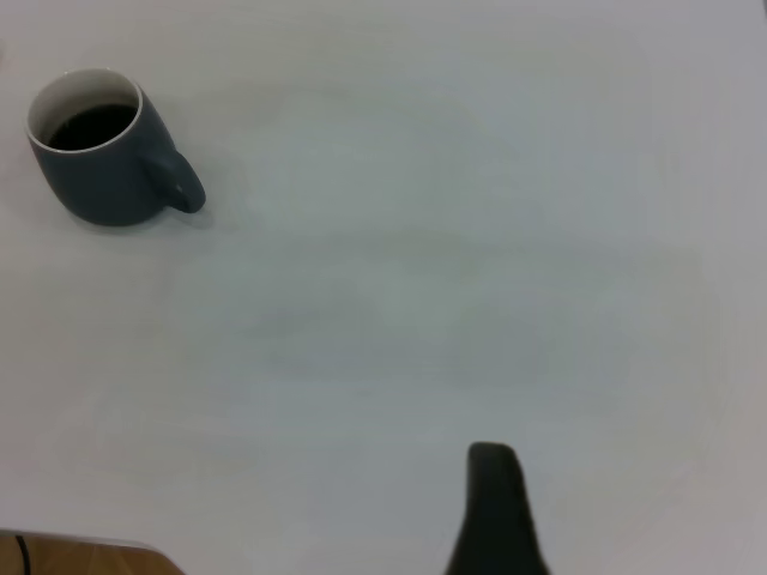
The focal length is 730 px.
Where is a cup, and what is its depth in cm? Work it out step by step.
Position in the image: (102, 162)
Opposite edges: (52, 190), (164, 122)
Apparent size = sqrt((164 - 52)**2 + (190 - 122)**2) = 131 px
Physical size ~ 9.5 cm
Depth = focal length * physical size / apparent size = 730 * 9.5 / 131 = 52.9 cm
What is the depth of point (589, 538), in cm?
46.5
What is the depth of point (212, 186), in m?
0.595
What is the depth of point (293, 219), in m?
0.580
